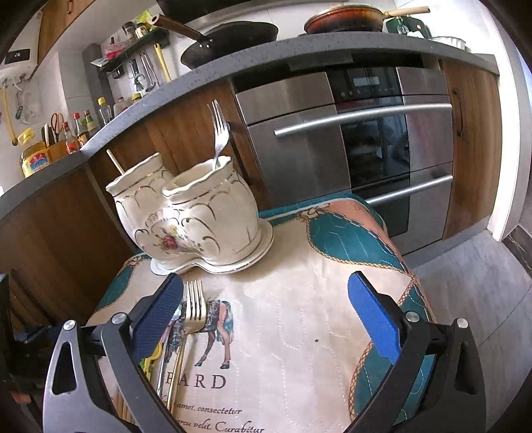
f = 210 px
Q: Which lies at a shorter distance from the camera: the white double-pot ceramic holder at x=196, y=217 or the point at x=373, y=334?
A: the point at x=373, y=334
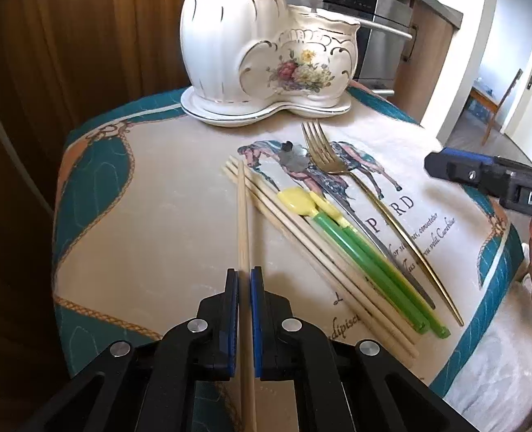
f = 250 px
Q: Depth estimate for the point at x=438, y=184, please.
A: roughly 216 mm
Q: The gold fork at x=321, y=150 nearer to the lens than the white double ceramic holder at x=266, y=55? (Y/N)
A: N
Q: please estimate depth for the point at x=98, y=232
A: roughly 143 mm
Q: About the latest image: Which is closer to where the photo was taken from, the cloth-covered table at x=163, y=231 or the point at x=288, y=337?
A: the point at x=288, y=337
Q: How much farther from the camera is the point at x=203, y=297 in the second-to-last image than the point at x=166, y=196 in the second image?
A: 40 mm
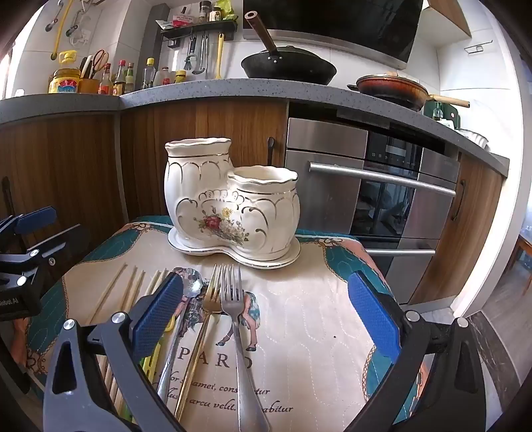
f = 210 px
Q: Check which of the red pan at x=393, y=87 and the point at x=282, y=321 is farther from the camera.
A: the red pan at x=393, y=87
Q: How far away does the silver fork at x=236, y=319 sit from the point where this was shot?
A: roughly 180 mm
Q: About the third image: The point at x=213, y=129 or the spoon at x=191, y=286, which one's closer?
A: the spoon at x=191, y=286
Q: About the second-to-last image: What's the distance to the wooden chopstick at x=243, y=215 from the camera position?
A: roughly 158 mm
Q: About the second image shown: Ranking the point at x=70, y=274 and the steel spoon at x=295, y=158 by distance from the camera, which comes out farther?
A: the steel spoon at x=295, y=158
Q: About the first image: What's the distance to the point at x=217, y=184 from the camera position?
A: roughly 181 mm
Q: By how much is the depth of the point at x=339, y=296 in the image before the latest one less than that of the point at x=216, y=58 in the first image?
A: 345 mm
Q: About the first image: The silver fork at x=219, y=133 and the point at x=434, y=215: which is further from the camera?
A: the point at x=434, y=215
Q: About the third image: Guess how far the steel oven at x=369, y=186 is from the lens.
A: roughly 481 mm
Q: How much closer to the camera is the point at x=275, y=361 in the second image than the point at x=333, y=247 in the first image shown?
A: 143 mm
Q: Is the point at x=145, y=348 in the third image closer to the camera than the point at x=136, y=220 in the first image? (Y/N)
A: Y
